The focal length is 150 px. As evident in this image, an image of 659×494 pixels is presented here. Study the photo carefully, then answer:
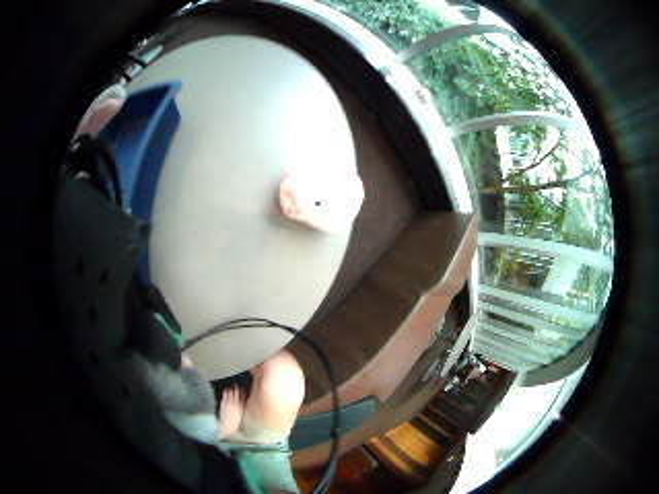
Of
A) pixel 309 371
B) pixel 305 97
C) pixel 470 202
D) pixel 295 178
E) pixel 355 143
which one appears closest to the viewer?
pixel 295 178

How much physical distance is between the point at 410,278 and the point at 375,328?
304 mm

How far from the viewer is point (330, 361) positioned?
0.587 meters

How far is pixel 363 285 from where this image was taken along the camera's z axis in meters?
0.900

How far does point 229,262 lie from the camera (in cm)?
23.9

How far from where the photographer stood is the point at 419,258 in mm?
803

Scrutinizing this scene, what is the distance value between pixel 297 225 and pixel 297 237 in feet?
0.077

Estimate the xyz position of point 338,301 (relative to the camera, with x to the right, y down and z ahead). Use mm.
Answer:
(26, 383, 899)

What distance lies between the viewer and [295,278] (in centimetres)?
29.8

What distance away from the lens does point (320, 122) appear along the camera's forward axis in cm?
28.2

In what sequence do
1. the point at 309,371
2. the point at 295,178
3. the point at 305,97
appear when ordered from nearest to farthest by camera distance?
1. the point at 295,178
2. the point at 305,97
3. the point at 309,371

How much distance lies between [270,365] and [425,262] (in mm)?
807

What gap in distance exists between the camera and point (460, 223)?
0.792m

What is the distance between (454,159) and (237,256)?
147.6 centimetres

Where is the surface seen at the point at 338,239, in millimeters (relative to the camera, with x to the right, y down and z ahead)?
(9, 3, 332)

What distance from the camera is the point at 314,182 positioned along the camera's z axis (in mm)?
204

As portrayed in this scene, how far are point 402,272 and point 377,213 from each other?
40.3 centimetres

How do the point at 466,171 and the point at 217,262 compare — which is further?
the point at 466,171

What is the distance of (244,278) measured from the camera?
0.252 metres

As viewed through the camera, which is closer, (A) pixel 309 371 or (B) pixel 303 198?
(B) pixel 303 198

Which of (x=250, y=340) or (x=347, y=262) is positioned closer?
(x=250, y=340)

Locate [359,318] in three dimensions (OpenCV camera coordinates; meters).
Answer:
(0.125, 0.403, 0.726)

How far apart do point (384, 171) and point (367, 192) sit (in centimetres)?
21.6
